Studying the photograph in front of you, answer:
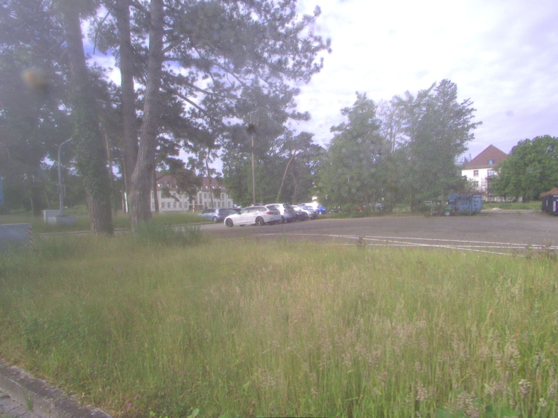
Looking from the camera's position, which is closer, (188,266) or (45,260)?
(188,266)

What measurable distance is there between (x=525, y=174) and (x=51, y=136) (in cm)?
7565

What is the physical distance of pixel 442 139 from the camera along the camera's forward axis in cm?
2789

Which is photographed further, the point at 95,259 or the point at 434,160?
the point at 434,160

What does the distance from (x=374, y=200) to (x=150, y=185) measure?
21800mm

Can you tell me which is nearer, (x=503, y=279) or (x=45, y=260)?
(x=503, y=279)

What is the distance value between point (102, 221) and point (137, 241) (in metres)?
3.57

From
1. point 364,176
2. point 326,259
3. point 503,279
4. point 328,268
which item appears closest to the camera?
point 503,279

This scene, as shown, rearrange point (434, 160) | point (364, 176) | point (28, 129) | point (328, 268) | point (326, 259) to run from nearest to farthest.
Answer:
1. point (328, 268)
2. point (326, 259)
3. point (434, 160)
4. point (364, 176)
5. point (28, 129)

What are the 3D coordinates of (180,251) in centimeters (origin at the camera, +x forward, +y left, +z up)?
(806, 229, -96)

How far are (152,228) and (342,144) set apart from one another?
21.5m

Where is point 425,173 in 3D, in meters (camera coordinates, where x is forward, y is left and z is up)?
(30.92, -13.42, 3.08)

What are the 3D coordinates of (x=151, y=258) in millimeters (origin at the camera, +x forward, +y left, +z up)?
(7591, 2778, -1059)

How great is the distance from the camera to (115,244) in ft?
31.6

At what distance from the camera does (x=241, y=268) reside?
6117mm

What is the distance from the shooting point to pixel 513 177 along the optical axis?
64404 millimetres

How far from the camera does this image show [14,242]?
833cm

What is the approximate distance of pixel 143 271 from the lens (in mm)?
6095

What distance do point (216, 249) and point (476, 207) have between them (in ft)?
84.1

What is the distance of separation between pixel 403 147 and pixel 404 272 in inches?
934

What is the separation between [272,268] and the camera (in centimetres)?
613

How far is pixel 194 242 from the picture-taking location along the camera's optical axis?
9.93 m

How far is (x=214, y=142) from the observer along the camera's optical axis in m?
16.8
